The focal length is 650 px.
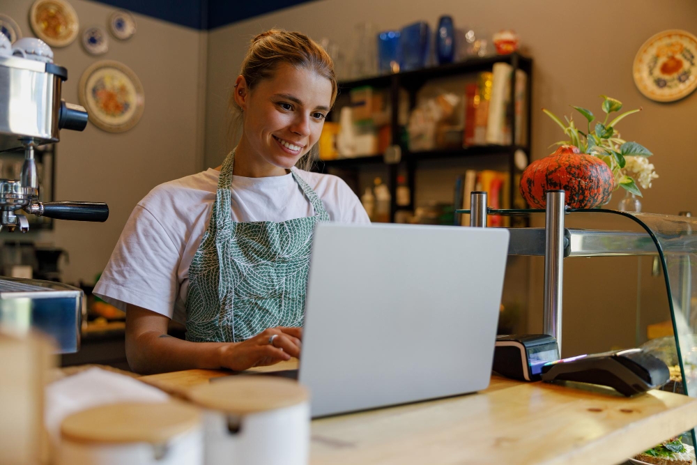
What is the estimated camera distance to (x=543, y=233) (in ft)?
4.07

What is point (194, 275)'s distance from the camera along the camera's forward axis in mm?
1499

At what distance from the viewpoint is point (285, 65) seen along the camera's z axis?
61.7 inches

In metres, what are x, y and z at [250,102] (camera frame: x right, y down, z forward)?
(-0.25, -0.32, 1.64)

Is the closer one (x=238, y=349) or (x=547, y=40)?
(x=238, y=349)

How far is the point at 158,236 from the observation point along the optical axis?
149 cm

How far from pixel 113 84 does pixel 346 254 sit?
14.1 ft

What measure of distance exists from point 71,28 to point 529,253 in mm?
4065

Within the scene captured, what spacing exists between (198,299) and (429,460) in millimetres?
966

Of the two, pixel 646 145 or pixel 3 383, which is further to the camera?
pixel 646 145

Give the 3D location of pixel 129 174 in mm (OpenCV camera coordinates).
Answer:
(-1573, -416, 4707)

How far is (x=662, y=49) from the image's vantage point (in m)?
2.88

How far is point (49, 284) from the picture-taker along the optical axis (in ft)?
3.09

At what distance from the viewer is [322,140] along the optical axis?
392 centimetres

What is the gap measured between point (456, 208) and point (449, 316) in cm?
256

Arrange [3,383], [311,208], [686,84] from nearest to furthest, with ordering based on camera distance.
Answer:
[3,383], [311,208], [686,84]

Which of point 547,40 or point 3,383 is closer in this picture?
point 3,383

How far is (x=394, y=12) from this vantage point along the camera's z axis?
389 centimetres

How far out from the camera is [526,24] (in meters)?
3.33

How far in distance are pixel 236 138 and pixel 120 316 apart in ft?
8.17

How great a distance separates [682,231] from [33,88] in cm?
115

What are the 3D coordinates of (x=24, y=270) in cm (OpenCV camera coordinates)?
(-191, 22, 384)

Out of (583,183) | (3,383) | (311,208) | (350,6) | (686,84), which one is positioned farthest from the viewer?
(350,6)
